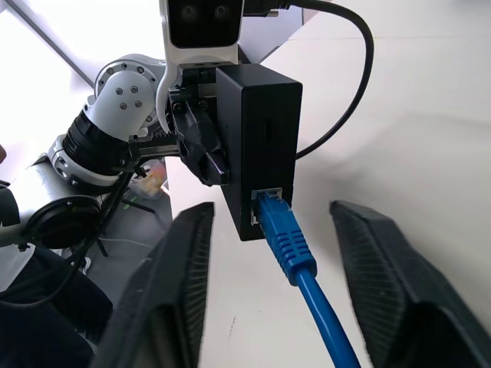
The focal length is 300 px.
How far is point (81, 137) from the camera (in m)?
0.25
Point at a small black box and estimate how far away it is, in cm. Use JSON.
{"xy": [258, 100], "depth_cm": 10.6}
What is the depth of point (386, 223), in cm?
7.7
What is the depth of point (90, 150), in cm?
25.4
